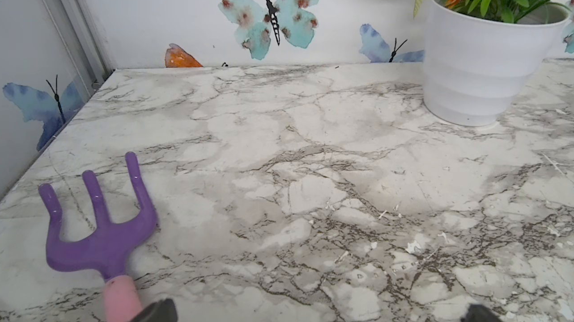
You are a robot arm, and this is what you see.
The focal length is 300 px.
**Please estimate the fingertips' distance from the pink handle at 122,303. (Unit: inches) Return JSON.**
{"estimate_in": 6.1}

